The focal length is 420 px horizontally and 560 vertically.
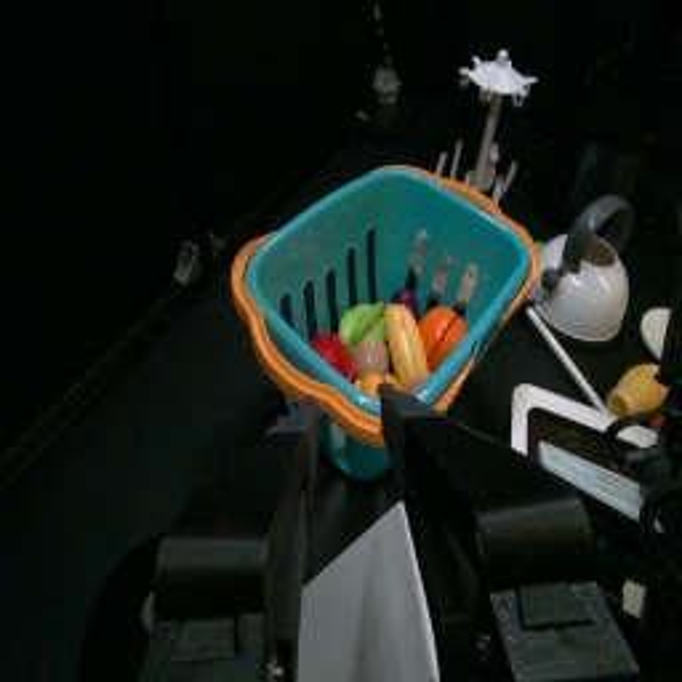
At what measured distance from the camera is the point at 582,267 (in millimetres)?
462

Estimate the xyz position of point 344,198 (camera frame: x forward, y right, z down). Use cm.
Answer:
(40.0, 0.3, -10.5)

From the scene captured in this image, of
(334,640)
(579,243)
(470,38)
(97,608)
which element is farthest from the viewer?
(470,38)

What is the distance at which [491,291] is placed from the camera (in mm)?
405

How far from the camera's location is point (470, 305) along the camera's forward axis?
434 millimetres

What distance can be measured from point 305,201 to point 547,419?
402 mm

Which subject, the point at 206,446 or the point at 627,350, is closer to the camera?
the point at 206,446

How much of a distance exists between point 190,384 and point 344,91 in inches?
20.28

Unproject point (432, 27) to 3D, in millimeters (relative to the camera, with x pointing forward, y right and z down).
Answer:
(784, 171, -449)

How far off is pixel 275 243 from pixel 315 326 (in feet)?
0.307

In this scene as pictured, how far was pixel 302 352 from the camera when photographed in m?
0.281

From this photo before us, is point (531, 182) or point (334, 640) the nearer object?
point (334, 640)

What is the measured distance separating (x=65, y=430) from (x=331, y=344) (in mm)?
242

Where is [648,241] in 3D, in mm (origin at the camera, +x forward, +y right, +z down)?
(599, 444, -112)

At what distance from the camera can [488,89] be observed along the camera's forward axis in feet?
1.398

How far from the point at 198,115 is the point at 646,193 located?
0.676m

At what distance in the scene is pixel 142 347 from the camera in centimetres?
42.2

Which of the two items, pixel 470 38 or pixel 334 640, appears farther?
pixel 470 38

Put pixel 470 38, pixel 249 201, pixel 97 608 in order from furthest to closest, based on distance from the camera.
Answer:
pixel 470 38, pixel 249 201, pixel 97 608

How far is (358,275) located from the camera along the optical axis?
1.483 feet

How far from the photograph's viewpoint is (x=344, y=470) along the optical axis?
13.80 inches

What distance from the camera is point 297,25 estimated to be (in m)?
0.565

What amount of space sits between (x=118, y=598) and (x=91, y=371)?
0.168m
